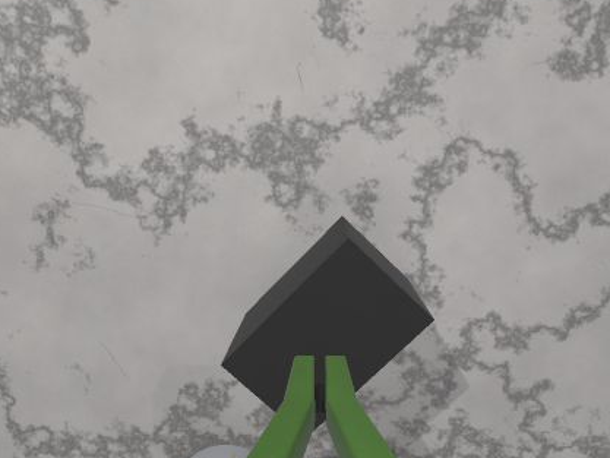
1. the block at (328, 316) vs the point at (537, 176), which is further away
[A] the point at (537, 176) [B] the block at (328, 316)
[A]
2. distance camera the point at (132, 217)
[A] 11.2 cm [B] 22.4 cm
[B]
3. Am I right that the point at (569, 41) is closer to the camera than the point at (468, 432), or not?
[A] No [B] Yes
[B]
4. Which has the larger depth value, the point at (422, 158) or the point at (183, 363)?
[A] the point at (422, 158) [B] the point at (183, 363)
[B]
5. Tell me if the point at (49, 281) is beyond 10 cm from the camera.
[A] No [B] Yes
[B]
